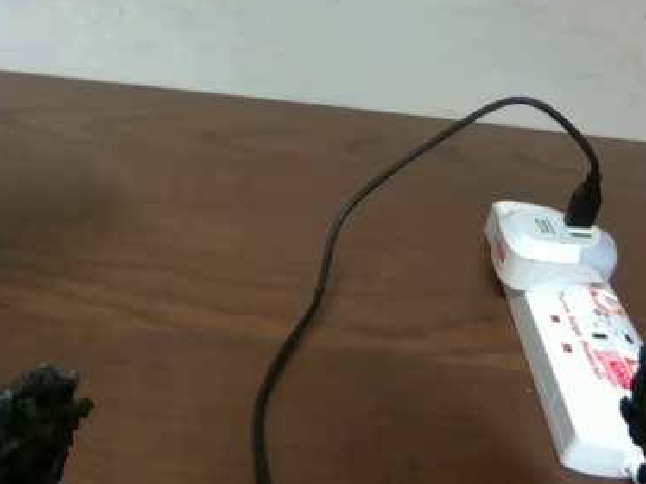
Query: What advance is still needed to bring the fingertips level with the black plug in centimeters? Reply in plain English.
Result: 26.0 centimeters in the pointing direction.
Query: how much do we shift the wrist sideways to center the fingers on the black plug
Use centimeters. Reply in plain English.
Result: 16.0 centimeters right or so.
